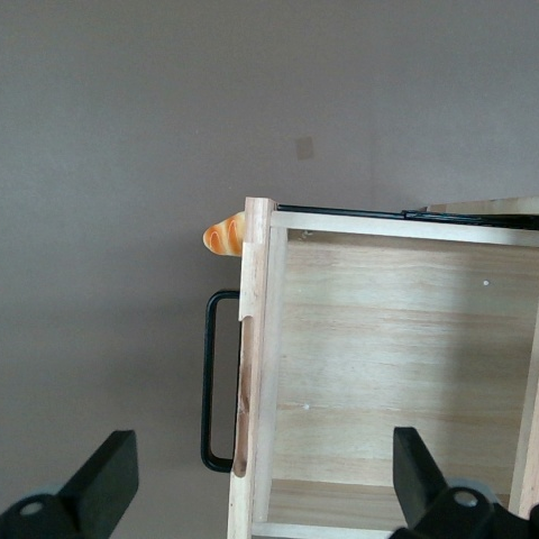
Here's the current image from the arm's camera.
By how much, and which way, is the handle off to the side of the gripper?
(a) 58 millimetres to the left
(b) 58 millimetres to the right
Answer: a
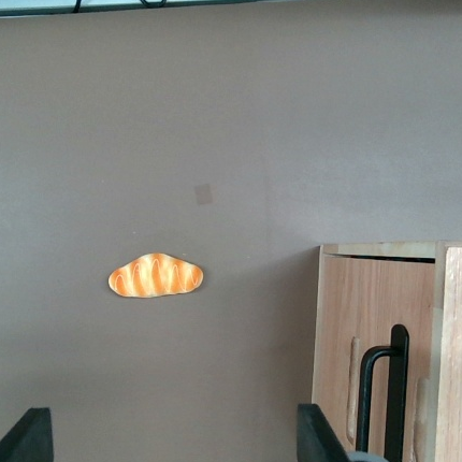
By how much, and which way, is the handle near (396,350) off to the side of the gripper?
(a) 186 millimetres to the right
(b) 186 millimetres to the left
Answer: a
